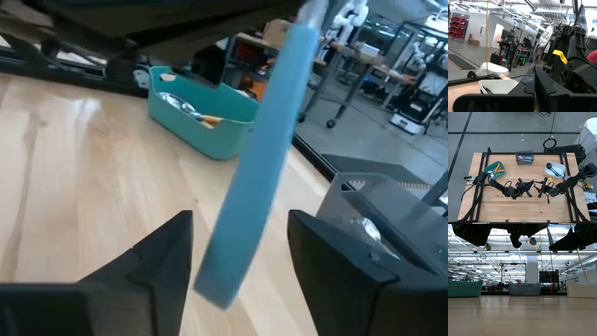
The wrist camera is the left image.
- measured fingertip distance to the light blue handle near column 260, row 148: 29 mm
